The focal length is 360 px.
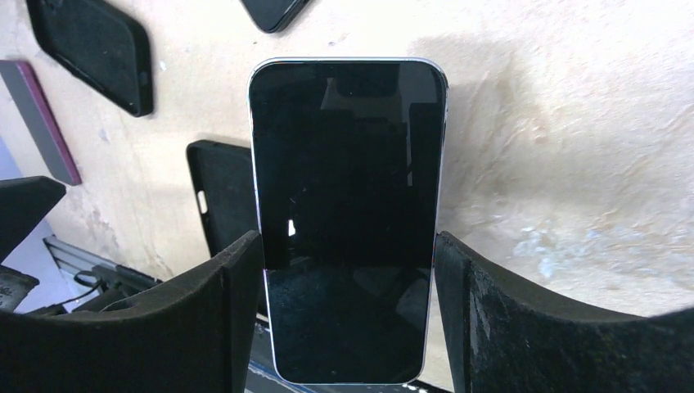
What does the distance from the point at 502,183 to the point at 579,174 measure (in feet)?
0.10

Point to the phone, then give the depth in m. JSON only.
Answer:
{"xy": [348, 205], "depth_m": 0.137}

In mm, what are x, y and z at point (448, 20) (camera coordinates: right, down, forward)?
(40, -75, 147)

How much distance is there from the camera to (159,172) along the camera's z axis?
0.33 meters

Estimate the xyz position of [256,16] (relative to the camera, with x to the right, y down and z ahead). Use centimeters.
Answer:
(-5.2, -10.0, 19.0)

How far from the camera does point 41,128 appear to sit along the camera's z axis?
41.0cm

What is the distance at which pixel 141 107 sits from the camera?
27.8 centimetres

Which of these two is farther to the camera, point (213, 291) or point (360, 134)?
point (360, 134)

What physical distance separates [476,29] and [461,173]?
6.3cm

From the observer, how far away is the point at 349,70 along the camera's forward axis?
12.1 cm

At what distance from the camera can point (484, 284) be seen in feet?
0.30

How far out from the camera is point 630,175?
135 millimetres

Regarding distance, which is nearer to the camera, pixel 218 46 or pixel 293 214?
pixel 293 214

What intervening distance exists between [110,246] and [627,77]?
56.2cm

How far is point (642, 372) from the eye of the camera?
0.05 metres

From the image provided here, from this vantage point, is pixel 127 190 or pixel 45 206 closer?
pixel 45 206

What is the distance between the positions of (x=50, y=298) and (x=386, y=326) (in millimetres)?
768

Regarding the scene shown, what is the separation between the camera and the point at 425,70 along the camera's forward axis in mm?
120
